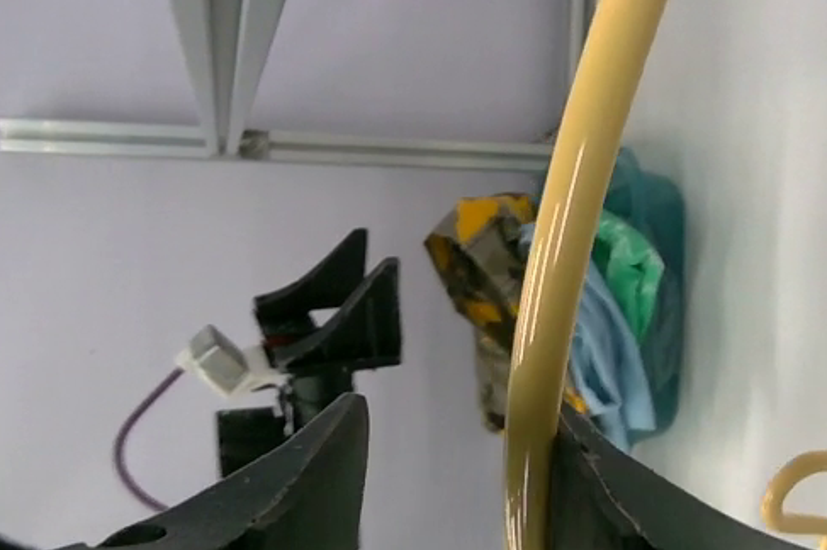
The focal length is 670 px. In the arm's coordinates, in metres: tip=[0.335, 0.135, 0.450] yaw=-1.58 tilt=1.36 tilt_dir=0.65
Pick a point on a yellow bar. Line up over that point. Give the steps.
Yellow bar: pixel (578, 179)
Spot straight below the gripper: right of the picture
Gap right in the picture ≈ 0.049 m (measured parallel to the ground, though from here the point appears left of the landing spot)
Gap up in the picture ≈ 0.040 m
Picture right, in the arm's axes = (cos(yaw), sin(yaw)) = (cos(-1.58), sin(-1.58)) = (-0.009, -1.000)
Picture up, in the arm's axes = (-sin(yaw), cos(yaw)) = (1.000, -0.009)
Move = gap right × picture right + gap up × picture up = 0.049 × (-0.009, -1.000) + 0.040 × (1.000, -0.009) = (0.040, -0.049) m
New position = tip + move = (0.335, 0.135) + (0.040, -0.049) = (0.375, 0.086) m
Length of the move = √(0.040² + (-0.049)²) = 0.063 m
Lined up already (within 0.02 m)? 0.063 ≥ 0.02, so no
